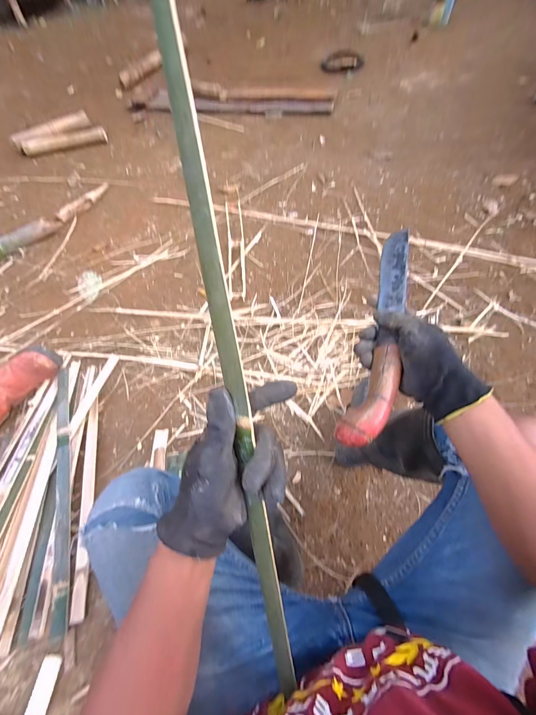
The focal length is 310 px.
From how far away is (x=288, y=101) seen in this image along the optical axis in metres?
2.018

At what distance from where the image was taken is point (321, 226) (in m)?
1.345

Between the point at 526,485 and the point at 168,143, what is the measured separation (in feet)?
7.555

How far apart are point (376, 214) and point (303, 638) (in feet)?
4.758

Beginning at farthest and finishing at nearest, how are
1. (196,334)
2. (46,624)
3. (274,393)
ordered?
(196,334) > (46,624) > (274,393)

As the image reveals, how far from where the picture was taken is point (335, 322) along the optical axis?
40.40 inches

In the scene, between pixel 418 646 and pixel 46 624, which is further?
pixel 46 624

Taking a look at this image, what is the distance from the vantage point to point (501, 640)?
1.115 feet

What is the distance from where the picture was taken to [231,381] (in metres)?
0.270

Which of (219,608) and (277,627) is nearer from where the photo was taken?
(277,627)

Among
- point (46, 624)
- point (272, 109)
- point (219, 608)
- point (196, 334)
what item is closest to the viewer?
point (219, 608)

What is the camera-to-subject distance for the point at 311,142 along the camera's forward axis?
1.786 meters

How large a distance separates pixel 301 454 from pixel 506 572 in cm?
49.8

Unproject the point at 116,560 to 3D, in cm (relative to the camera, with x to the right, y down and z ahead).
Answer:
(-16.4, 21.9, 33.3)

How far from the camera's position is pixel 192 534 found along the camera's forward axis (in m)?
0.264

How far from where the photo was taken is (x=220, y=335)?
0.265 meters

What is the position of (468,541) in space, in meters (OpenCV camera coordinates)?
(0.234, 0.214, 0.359)

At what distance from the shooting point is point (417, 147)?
1.704 meters

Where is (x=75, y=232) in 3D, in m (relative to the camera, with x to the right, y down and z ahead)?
(-0.912, -0.593, 1.462)

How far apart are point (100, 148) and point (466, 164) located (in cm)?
210.3

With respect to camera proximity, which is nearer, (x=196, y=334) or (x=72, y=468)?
(x=72, y=468)

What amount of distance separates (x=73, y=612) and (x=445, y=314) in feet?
4.100

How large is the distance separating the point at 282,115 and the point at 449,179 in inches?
44.67
